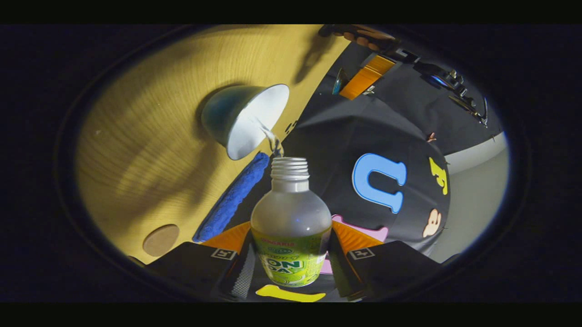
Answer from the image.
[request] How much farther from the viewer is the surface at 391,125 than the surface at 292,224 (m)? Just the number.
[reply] 0.464
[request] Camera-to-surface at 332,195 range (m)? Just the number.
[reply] 0.535
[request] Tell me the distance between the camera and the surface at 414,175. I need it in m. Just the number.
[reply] 0.521
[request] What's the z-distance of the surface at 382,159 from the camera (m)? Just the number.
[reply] 0.553
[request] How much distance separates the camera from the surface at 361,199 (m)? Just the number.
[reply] 0.506
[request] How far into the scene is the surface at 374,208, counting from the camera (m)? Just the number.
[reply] 0.495
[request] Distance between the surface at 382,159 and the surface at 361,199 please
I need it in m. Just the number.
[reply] 0.229
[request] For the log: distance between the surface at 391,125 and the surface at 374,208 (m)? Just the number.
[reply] 0.445
